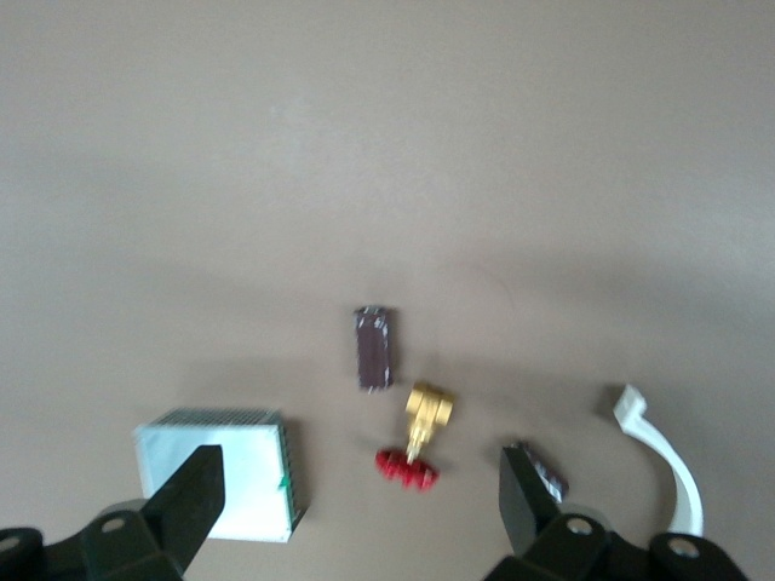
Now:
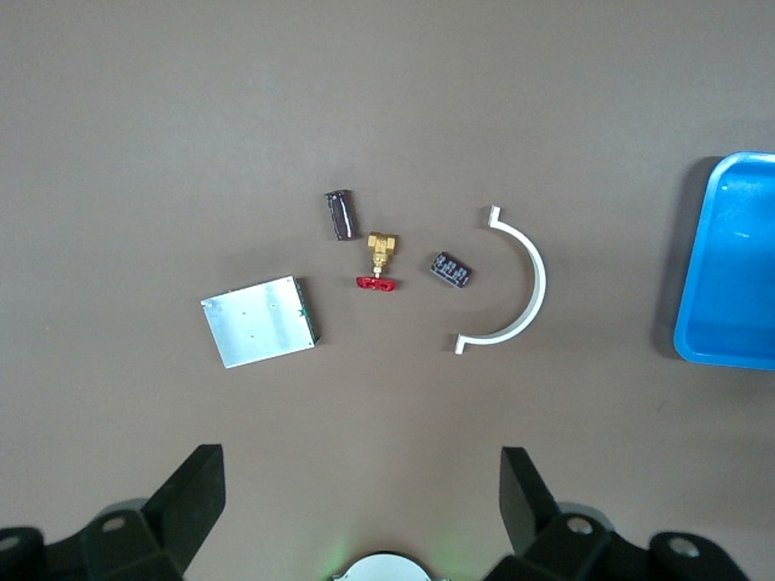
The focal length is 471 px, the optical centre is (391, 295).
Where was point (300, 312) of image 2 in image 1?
[279, 484]
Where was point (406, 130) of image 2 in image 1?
[508, 232]
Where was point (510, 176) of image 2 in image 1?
[672, 343]
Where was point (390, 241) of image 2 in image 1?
[444, 408]
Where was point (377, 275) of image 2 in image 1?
[411, 457]
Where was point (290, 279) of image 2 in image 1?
[272, 430]
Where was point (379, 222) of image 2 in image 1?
[432, 365]
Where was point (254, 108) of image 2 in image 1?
[273, 151]
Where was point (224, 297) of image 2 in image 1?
[172, 432]
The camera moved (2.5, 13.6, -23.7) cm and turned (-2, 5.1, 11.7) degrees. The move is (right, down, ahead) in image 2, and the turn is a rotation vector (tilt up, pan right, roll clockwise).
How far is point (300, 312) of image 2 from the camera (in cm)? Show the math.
Same point in image 1: (279, 484)
Lens distortion: small
With the camera's turn undone = (279, 484) rotated by (2, -5.1, -11.7) degrees = (276, 492)
Disparity in y = 492 − 312 = 180 px
Pixels from centre = 492 − 295 = 197 px
Depth = (focal length × move down − pixels from centre × move ahead) ÷ disparity = (471 × 13.6 − 197 × (-23.7)) ÷ 180 = (6405.6 − (-4668.9)) ÷ 180 = 11074.5 ÷ 180 = 61.5 cm
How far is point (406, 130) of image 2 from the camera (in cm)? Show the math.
Same point in image 1: (508, 232)
Lens distortion: small
With the camera's turn undone = (508, 232) rotated by (2, -5.1, -11.7) degrees = (449, 198)
Disparity in y = 198 − 130 = 68 px
Pixels from centre = 198 − 295 = -97 px
Depth = (focal length × move down − pixels from centre × move ahead) ÷ disparity = (471 × 13.6 − (-97) × (-23.7)) ÷ 68 = (6405.6 − 2298.9) ÷ 68 = 4106.7 ÷ 68 = 60.4 cm
